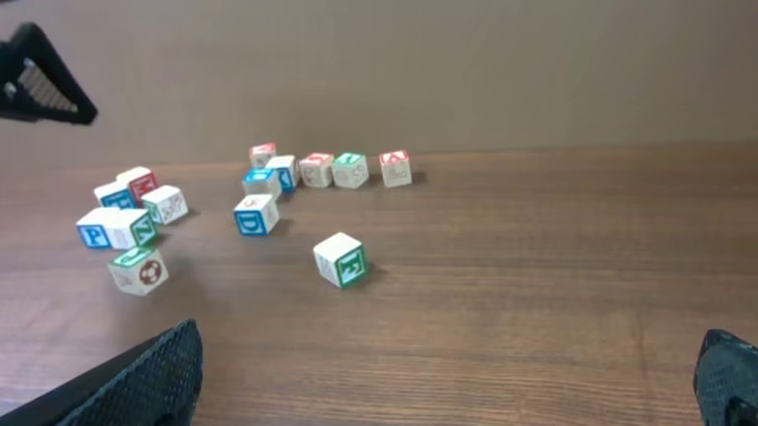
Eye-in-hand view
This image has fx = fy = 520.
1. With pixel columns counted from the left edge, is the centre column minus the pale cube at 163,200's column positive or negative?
positive
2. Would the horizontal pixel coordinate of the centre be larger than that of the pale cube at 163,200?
yes
